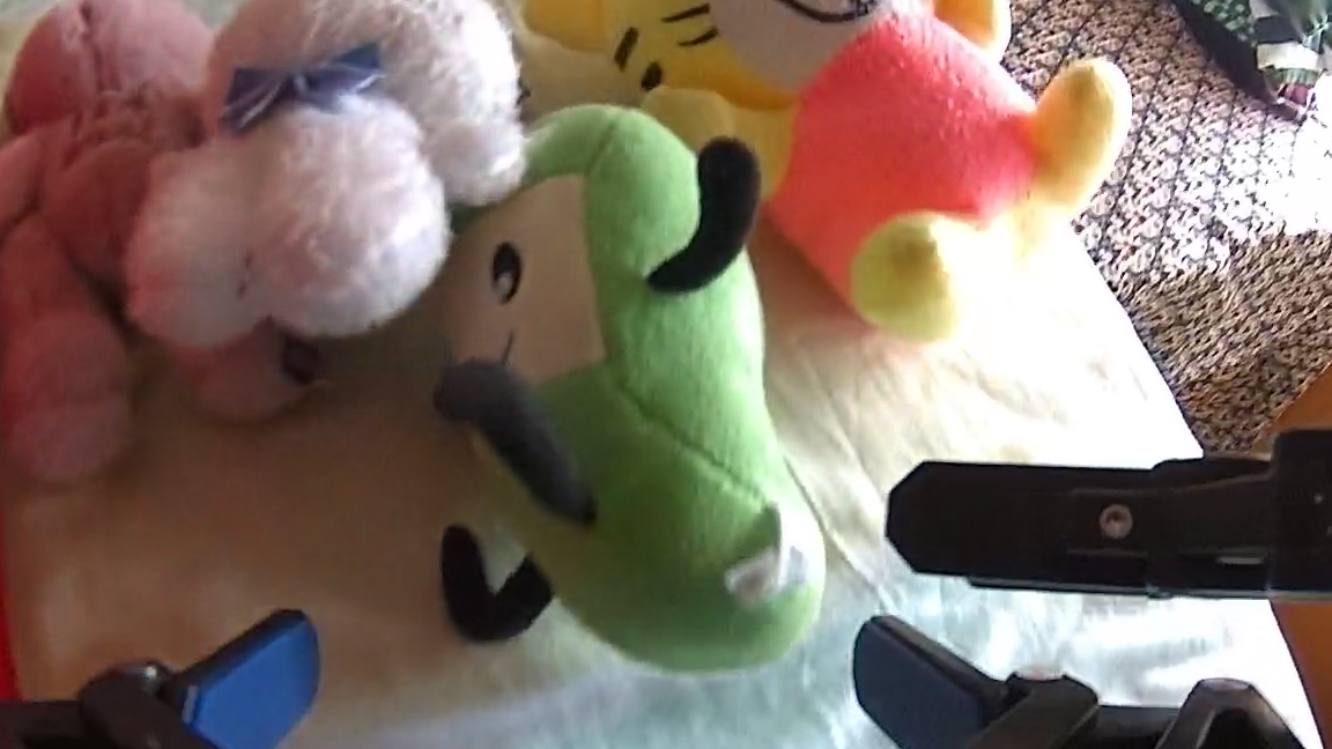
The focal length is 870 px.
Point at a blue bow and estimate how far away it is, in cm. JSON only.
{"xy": [256, 89], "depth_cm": 17.3}
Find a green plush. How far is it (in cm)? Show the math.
Position in the image: (597, 304)
Opposite edges: (437, 395), (762, 385)
Apparent size = √((762 − 437)² + (395 − 385)²) = 325 px
Actual size ≈ 5.9 cm
Distance from the camera = focal length × actual size ÷ apparent size = 870 × 5.9 ÷ 325 = 15.8 cm
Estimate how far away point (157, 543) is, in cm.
19.3
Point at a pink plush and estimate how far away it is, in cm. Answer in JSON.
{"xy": [115, 37], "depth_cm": 20.1}
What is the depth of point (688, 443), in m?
0.15
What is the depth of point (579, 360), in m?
0.15
